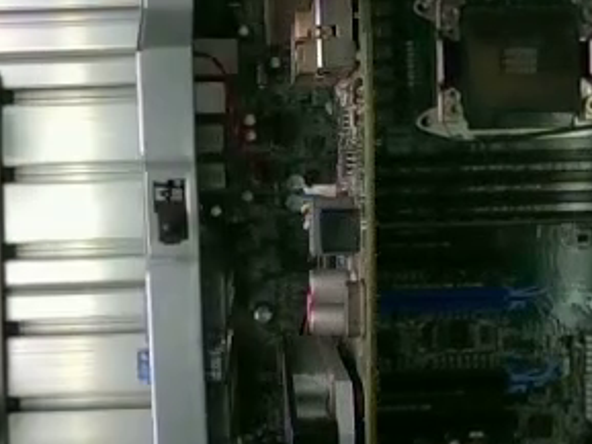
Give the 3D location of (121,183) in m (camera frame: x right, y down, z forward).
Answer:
(-0.089, -0.020, 0.409)

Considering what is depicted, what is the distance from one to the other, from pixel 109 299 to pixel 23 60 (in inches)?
5.10

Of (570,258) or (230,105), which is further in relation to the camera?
(570,258)

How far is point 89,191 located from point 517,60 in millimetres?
223

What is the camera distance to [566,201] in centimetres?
40.0

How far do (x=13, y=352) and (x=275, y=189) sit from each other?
0.161m

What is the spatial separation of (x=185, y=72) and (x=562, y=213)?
9.09 inches

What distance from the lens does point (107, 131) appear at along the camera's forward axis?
16.08 inches

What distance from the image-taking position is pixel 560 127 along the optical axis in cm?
39.7

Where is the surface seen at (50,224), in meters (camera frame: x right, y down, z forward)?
(-0.126, 0.001, 0.410)

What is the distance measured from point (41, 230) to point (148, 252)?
185 millimetres

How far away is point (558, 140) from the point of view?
0.399 metres

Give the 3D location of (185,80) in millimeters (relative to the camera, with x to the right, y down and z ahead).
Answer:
(-34, -43, 244)

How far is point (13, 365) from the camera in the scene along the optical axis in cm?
41.3

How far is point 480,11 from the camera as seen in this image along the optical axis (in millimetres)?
395

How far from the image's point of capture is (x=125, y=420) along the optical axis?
41.3cm

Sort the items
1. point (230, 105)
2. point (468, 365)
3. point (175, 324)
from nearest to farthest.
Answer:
1. point (175, 324)
2. point (230, 105)
3. point (468, 365)

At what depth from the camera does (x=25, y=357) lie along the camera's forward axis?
0.413m

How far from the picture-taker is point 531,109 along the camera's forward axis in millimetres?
397

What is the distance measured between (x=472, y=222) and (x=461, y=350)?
64mm

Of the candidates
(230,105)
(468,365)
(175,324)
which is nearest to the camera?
(175,324)

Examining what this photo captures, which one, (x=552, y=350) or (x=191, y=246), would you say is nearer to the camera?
(x=191, y=246)
